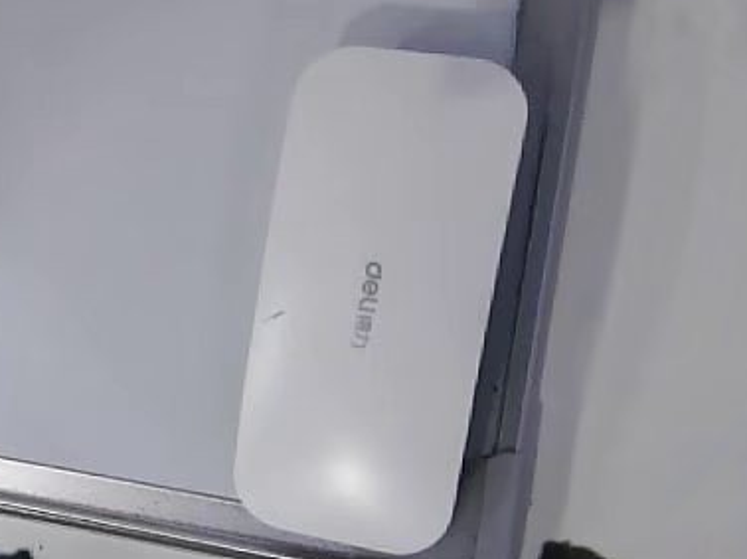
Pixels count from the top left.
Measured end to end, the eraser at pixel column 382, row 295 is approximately 13.2cm.
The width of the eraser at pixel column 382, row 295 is 6.1cm.
